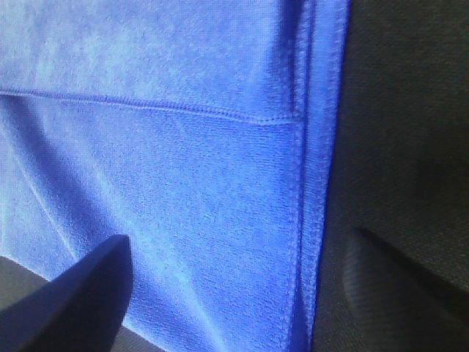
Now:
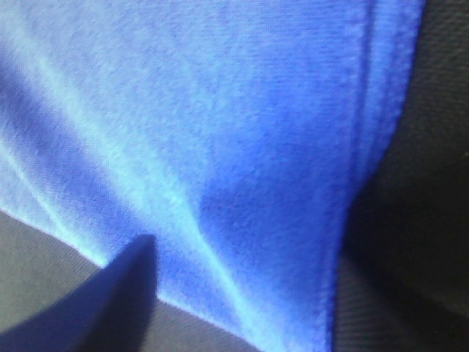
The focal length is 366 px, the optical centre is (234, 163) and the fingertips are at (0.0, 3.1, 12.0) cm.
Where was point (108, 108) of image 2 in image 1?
[144, 211]
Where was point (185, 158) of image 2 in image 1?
[194, 251]
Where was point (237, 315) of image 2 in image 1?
out of view
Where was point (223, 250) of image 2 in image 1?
[216, 316]
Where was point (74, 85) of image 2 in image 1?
[120, 194]
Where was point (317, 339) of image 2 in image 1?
out of view
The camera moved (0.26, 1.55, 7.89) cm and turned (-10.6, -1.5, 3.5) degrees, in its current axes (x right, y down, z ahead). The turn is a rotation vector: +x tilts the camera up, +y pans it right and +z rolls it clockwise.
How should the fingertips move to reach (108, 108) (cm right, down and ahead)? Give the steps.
Same point in image 1: (144, 211)
Lens distortion: small
Without the rotation = (144, 211) rotated by (10.6, 1.5, -3.5) degrees = (156, 148)
Shift in x = 156 − 108 = 48 px
Pixels from centre = 156 − 234 = -78 px
Depth = (focal length × move right − pixels from centre × move ahead) / shift = (366 × 0.26 − (-78) × 7.89) / 48 = (95.16 − (-615.42)) / 48 = 710.58 / 48 = 14.8 cm
Right of the camera = (x − centre x) × depth / focal length = (108 − 234) × 14.8 / 366 = -5.1 cm
Down from the camera = (y − centre y) × depth / focal length = (108 − 163) × 14.8 / 366 = -2.2 cm
From the fingertips = (right, down, depth) − fingertips = (-5.1, -2.2, 14.8) − (0.0, 3.1, 12.0) = (-5.1, -5.3, 2.8) cm
If I closed now, would that point be between the fingertips? no
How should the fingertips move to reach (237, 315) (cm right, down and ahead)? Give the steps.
Same point in image 1: out of view, so can't triangulate
Depth by eye ≈ 13.9 cm
Right of the camera = (x − centre x) × depth / focal length = (237 − 234) × 13.9 / 366 = 0.1 cm
Down from the camera = (y − centre y) × depth / focal length = (315 − 163) × 13.9 / 366 = 5.8 cm
From the fingertips = (right, down, depth) − fingertips = (0.1, 5.8, 13.9) − (0.0, 3.1, 12.0) = (0.1, 2.7, 1.9) cm
If I closed now, would that point be between the fingertips? no
